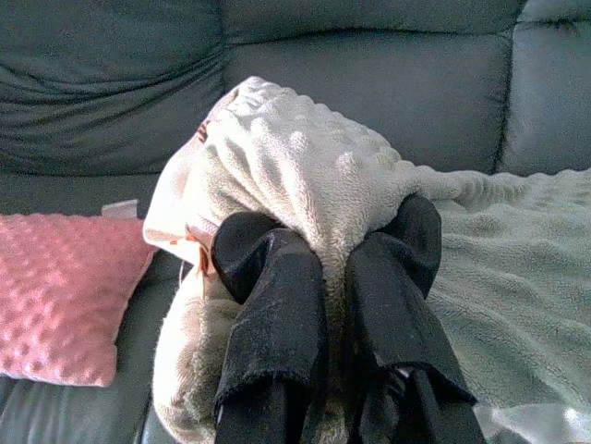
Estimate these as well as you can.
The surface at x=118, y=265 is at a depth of forty-six centimetres.
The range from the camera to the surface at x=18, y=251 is forty-three centimetres.
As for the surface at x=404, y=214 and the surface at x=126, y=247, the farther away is the surface at x=126, y=247.
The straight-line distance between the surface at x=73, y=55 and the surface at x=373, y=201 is seventy-four centimetres.
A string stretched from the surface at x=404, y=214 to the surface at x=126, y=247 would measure forty-seven centimetres.
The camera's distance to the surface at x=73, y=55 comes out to sixty-four centimetres.
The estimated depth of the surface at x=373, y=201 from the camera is ten centimetres.
